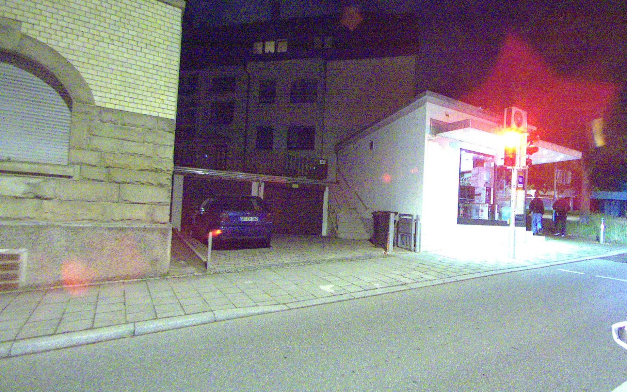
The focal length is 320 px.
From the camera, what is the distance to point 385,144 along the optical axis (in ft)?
36.5

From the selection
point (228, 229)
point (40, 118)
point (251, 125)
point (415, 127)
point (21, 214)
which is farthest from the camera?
point (251, 125)

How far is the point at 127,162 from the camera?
5290 mm

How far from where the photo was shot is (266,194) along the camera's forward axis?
1297 centimetres

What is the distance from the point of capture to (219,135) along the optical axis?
61.4ft

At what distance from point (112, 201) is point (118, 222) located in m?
0.34

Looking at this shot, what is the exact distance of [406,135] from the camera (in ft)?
32.3

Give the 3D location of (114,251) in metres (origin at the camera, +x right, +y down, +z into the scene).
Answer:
(-3.25, 0.82, 5.18)

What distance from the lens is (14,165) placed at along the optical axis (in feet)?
15.0

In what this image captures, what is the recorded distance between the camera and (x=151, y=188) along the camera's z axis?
550 centimetres

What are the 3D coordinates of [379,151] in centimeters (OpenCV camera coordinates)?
(230, -164, 1165)

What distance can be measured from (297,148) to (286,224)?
21.3ft

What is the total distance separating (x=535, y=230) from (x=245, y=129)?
15.7 meters

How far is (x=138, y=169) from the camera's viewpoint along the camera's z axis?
5.37 meters

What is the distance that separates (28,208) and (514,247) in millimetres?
11265

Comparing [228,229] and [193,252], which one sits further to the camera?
[228,229]

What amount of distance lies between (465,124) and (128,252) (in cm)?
787

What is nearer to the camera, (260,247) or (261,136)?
(260,247)

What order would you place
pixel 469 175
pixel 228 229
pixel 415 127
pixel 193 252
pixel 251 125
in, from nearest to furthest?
pixel 193 252, pixel 228 229, pixel 415 127, pixel 469 175, pixel 251 125

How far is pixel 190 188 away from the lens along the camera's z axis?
12.0 m

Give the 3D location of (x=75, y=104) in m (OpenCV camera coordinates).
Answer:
(-3.70, -1.39, 4.96)

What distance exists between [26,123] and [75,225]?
1.61 meters

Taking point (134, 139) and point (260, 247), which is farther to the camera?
point (260, 247)
